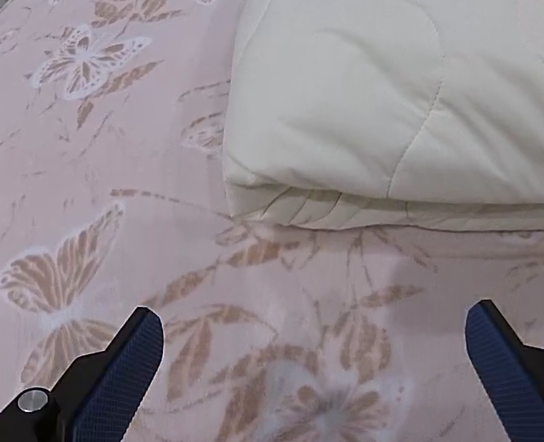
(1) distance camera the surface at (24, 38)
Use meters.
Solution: Roughly 0.408 m from the viewpoint.
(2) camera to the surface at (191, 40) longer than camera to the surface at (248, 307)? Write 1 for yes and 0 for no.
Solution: 1
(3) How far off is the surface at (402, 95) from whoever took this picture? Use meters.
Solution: I'd say 0.164 m.
